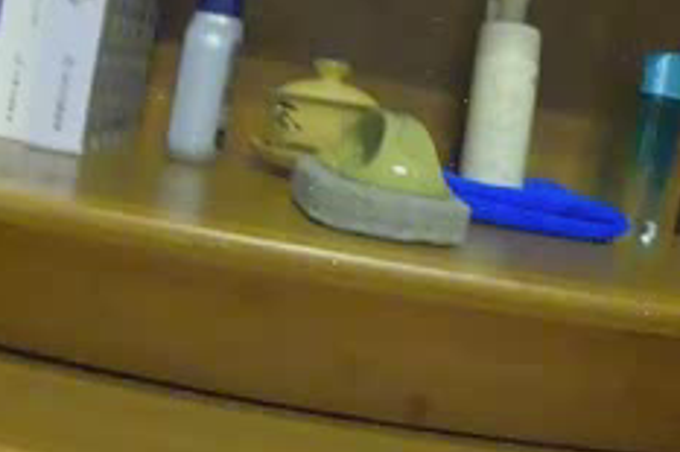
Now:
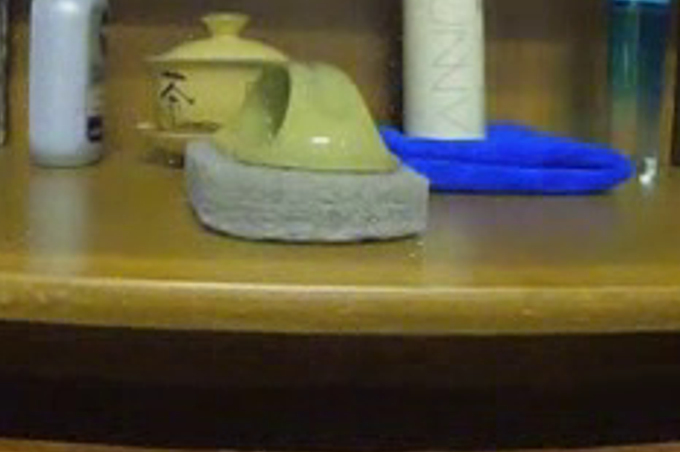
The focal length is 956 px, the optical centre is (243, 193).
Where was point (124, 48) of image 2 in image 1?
[250, 77]
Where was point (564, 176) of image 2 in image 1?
[577, 224]
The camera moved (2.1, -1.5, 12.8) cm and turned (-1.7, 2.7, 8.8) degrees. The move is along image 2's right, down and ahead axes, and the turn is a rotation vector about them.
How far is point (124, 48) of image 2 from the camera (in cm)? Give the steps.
Match in image 1: (250, 77)
Lens distortion: too large to triangulate
Estimated depth ≈ 56.7 cm
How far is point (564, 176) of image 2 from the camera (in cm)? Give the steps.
Match in image 1: (577, 224)
Lens distortion: too large to triangulate
Estimated depth ≈ 41.2 cm
